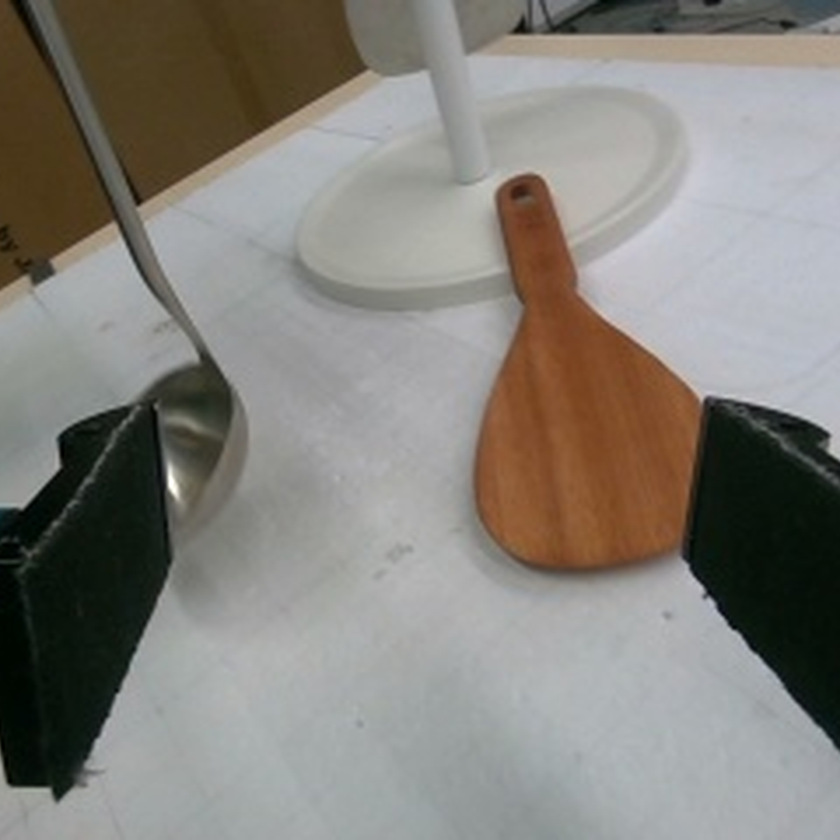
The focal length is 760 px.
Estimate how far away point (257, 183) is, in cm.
54.5
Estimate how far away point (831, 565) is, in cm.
7.5
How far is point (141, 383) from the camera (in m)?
0.39
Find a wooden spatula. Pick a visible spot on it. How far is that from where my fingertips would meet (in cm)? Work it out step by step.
Where the fingertips would meet: at (410, 475), depth ≈ 11.2 cm
Wooden spatula: at (582, 463), depth ≈ 23.3 cm
Ahead = object depth − fingertip depth = 23.3 − 11.2 = 12.1 cm
Right of the fingertips ≈ 6.3 cm
Down from the fingertips ≈ 0.5 cm
Total distance = √(ahead² + right² + down²) = √(12.1² + 6.3² + 0.5²) = 13.7 cm
